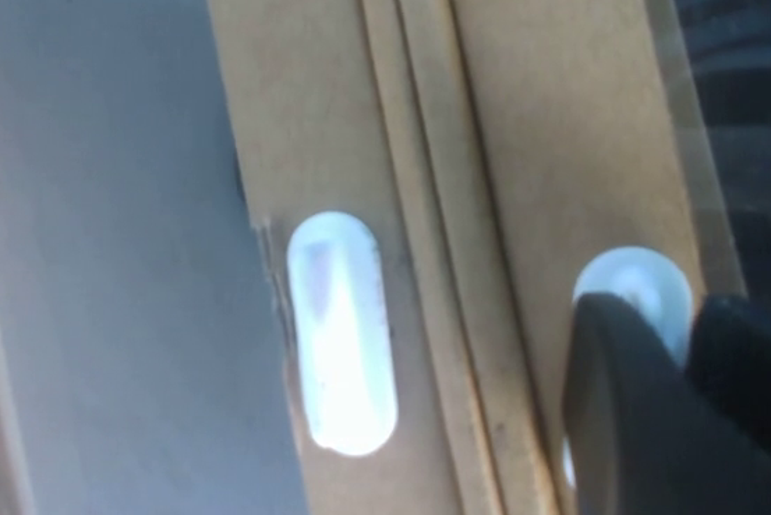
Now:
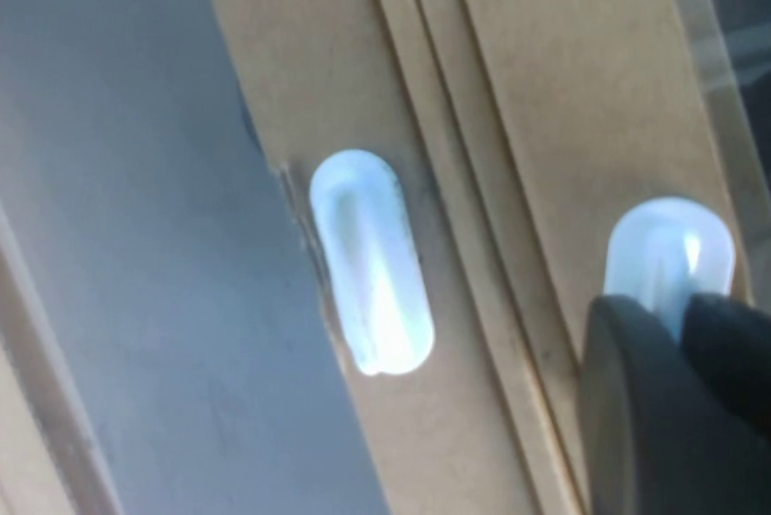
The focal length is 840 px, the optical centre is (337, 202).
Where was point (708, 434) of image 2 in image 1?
on the gripper
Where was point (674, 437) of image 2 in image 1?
on the gripper
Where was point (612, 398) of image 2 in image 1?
on the gripper
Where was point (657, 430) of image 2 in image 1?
on the gripper
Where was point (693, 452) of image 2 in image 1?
on the gripper
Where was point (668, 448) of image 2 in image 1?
on the gripper
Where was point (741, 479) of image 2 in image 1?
on the gripper
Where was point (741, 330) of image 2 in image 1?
on the gripper
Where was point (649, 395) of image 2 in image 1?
on the gripper
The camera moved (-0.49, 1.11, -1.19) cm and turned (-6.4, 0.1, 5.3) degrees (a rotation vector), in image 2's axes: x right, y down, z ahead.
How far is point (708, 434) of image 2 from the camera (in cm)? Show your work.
Match in image 1: it moves with the camera, so can't triangulate
Estimated depth ≈ 7.9 cm
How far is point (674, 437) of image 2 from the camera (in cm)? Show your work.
Match in image 1: it moves with the camera, so can't triangulate
Estimated depth ≈ 7.9 cm
